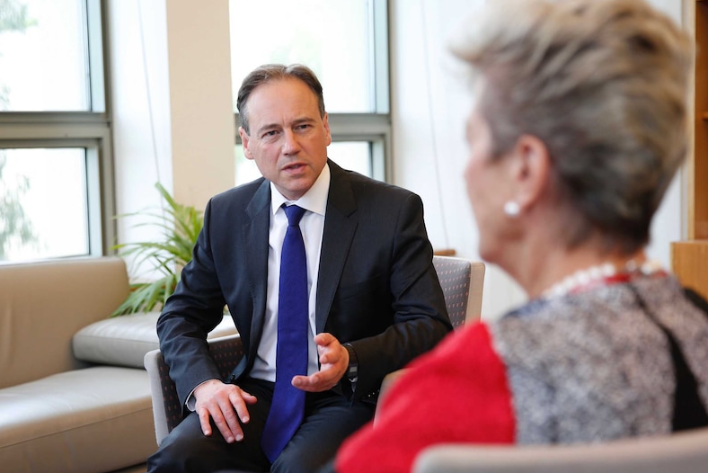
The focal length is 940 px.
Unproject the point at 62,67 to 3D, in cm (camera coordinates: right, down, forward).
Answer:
(-131, -76, 424)

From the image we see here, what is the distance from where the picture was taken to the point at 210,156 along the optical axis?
4.24 meters

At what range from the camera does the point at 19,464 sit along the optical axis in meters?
2.75

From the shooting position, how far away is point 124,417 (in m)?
3.05

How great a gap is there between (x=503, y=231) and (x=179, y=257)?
3011 mm

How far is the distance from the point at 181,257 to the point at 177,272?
0.35 ft

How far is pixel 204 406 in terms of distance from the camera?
2.11 meters

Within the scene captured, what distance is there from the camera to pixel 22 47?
13.4ft

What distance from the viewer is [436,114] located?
524cm

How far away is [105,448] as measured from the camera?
9.78 feet

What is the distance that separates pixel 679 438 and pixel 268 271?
5.16 feet

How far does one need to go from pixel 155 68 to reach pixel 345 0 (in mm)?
1509

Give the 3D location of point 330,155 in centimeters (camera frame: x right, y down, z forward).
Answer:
(-13, -46, 531)

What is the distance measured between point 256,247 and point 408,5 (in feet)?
10.8

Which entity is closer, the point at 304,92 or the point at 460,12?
the point at 304,92

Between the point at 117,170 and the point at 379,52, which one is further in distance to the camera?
the point at 379,52

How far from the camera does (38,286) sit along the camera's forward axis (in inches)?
140

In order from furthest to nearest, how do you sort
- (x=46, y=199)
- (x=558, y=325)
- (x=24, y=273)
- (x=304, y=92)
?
1. (x=46, y=199)
2. (x=24, y=273)
3. (x=304, y=92)
4. (x=558, y=325)

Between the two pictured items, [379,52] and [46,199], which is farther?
[379,52]

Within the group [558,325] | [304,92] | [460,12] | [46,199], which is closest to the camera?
[558,325]

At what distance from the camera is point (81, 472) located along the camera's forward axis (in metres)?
2.93

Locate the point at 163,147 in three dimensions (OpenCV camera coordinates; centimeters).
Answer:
(-82, -38, 410)

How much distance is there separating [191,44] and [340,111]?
1.36 m
